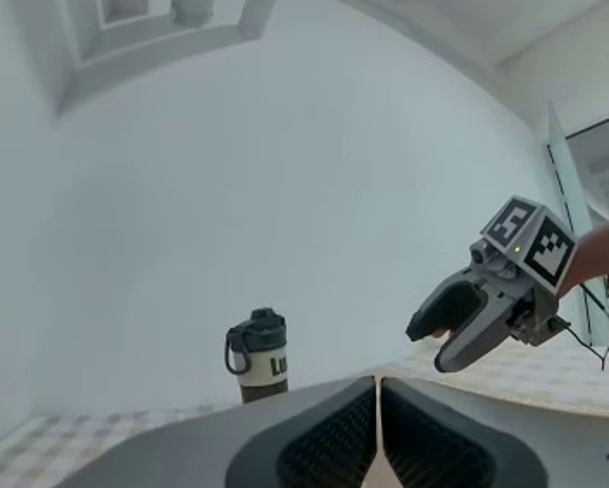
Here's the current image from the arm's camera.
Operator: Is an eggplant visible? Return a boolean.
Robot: false
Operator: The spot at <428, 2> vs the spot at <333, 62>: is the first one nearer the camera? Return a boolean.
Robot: false
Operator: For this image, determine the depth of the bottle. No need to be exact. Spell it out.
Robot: three hundred seventy-three millimetres
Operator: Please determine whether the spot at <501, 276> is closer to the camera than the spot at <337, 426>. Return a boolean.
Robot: false
